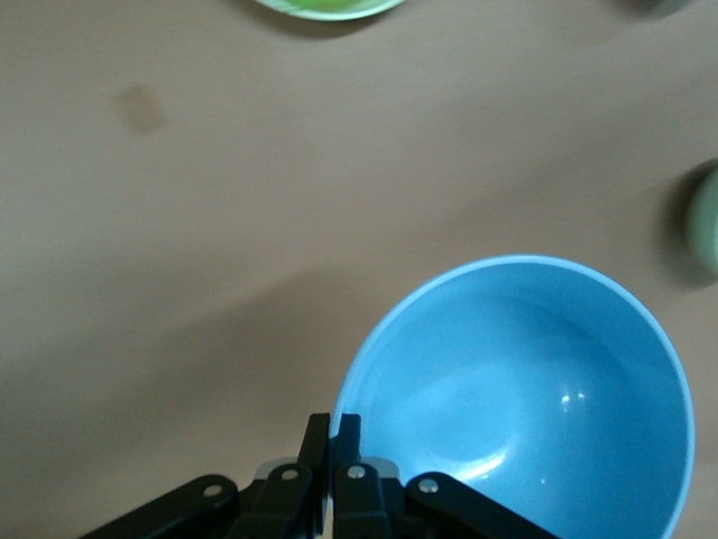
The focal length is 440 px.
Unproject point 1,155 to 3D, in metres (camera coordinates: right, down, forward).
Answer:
(-0.237, -0.078, 0.283)

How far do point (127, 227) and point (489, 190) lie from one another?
289 millimetres

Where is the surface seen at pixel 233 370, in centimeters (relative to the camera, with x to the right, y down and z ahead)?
(-10.5, 7.8, 35.5)

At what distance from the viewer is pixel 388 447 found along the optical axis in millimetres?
181

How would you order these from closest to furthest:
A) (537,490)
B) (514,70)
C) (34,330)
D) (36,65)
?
1. (537,490)
2. (36,65)
3. (34,330)
4. (514,70)

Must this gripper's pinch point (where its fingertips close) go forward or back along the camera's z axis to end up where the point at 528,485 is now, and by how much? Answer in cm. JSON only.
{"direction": "forward", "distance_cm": 2.3}

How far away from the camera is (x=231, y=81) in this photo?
0.307 m

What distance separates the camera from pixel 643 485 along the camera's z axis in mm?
165

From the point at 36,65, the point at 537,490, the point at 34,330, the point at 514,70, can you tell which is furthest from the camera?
the point at 514,70

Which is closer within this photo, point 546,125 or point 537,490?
point 537,490

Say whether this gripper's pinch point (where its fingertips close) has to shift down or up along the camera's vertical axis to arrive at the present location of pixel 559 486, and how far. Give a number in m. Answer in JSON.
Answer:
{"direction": "down", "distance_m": 0.027}

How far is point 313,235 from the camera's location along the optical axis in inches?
13.64

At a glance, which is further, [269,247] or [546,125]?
[546,125]

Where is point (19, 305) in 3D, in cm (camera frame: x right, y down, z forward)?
(-24.3, 2.2, 30.5)

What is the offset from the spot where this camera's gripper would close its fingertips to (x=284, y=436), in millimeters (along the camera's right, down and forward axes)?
(-58, 80, 216)

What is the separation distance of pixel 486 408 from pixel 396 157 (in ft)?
0.727

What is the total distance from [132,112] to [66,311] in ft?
0.494

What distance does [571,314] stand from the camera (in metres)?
0.172

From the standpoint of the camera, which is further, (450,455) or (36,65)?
(36,65)

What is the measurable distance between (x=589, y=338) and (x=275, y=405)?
10.69 inches

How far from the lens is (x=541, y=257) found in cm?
15.0

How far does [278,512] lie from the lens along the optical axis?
0.096 metres

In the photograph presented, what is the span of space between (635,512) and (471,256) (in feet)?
0.809

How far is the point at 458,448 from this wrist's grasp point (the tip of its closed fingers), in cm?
5.9

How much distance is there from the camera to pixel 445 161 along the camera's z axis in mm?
360

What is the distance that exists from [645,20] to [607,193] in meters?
0.149

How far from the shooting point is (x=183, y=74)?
0.298 meters
